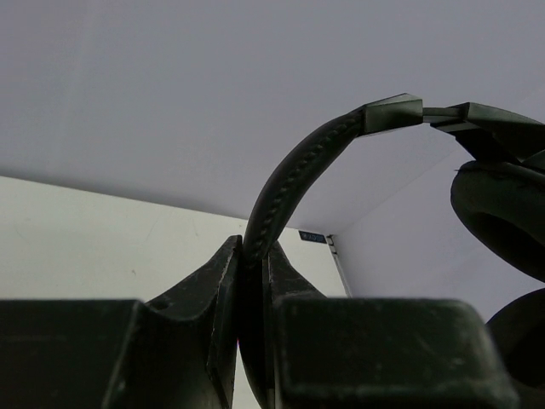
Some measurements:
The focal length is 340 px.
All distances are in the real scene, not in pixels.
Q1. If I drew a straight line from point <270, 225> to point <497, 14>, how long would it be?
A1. 69 cm.

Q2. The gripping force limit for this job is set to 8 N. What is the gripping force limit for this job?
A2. 8 N

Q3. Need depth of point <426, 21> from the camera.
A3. 55 cm.

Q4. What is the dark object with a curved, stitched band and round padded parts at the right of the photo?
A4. A pair of headphones

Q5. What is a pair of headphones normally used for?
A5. They are worn over the ears to listen to music or other audio.

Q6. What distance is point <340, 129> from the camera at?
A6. 12 cm.

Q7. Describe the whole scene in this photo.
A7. Two dark gripper fingers at the bottom of the view are closed around the curved band of black headphones. The round ear pads hang at the right edge. Behind them are plain, pale grey and off-white surfaces with a small dark rectangle in the distance.

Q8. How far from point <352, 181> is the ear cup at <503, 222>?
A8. 73 cm.

